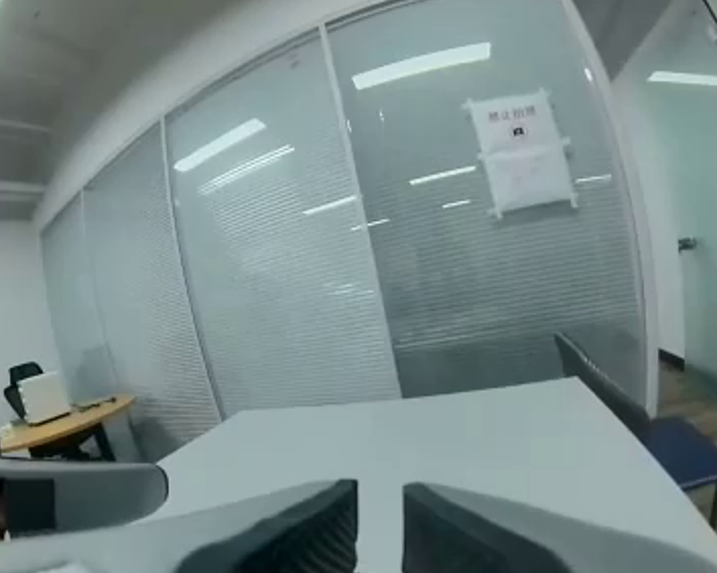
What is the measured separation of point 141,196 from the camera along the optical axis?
1.905 meters

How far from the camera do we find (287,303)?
5.061 feet

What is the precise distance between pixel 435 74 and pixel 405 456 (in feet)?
4.988

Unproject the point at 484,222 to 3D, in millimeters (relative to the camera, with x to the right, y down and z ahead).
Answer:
(524, -279, 1240)

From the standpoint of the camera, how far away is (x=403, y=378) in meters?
1.368

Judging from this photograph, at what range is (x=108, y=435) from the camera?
229.3 cm

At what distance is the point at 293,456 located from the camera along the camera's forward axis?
610mm

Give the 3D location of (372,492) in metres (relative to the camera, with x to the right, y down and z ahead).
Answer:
(0.021, 0.333, 0.429)

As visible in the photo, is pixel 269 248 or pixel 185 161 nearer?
pixel 269 248

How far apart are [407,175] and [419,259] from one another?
0.373m

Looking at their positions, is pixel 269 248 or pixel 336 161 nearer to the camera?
pixel 336 161

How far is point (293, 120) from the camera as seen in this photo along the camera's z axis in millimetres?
1498

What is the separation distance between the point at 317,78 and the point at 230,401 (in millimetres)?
1851

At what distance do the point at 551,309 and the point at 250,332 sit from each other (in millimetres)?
1486

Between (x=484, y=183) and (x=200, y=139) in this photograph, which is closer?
(x=484, y=183)

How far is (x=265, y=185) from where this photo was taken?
1562 mm

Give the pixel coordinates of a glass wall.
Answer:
[386, 224]

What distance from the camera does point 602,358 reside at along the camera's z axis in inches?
42.79
